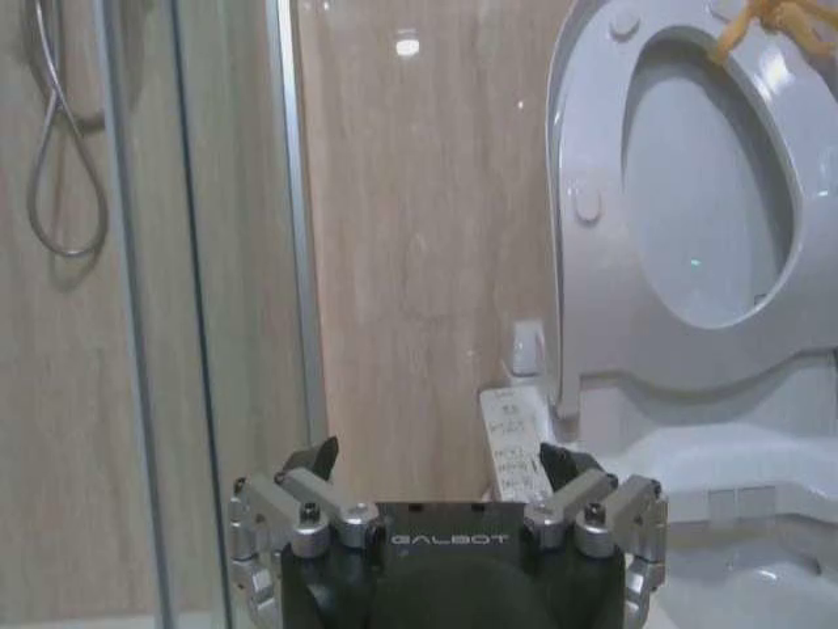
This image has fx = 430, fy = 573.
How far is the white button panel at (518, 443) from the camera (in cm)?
53.1
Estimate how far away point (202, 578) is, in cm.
49.0
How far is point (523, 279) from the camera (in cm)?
86.3
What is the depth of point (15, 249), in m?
0.887
